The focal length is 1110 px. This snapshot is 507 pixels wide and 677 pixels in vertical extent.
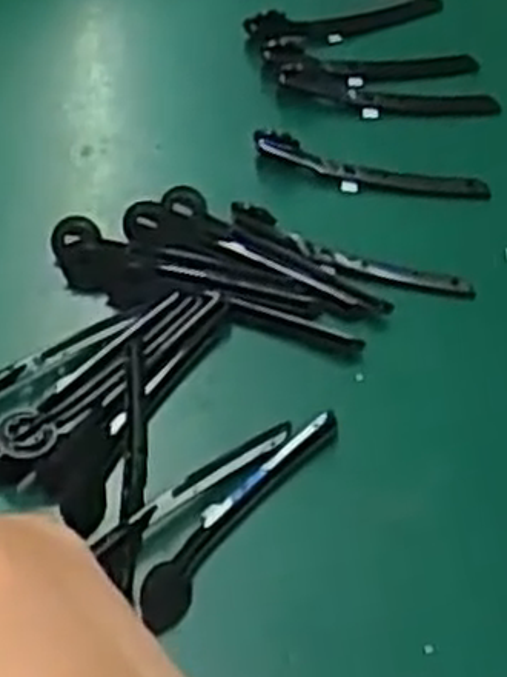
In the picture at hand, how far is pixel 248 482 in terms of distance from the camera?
28.5 centimetres

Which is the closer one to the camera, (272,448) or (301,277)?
(272,448)

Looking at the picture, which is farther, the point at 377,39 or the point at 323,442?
the point at 377,39

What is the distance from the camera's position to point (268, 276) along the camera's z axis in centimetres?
32.1

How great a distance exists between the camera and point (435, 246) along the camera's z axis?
33.8 cm

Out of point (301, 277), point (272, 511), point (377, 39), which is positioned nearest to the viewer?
point (272, 511)

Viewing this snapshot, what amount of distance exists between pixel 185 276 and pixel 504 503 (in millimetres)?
107

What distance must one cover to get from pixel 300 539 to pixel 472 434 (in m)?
0.058

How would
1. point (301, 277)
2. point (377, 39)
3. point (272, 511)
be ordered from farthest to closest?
point (377, 39) → point (301, 277) → point (272, 511)

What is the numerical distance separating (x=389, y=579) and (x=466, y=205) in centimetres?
12.4

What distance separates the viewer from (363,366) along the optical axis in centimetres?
31.3

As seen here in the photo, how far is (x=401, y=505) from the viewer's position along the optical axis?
29.4cm

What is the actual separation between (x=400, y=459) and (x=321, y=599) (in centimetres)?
4.6

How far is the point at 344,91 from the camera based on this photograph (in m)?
0.369

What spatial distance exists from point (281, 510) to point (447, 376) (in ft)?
0.210

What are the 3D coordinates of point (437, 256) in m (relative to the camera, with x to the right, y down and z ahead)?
(0.055, -0.025, 0.335)

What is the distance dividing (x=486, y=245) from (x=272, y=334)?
0.073 metres

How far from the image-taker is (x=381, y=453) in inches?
11.79

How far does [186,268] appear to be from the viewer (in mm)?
322

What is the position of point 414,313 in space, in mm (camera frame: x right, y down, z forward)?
(46, -7, 323)

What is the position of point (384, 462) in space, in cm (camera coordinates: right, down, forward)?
(3.5, 3.3, 29.9)

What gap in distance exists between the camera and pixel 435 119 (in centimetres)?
37.0
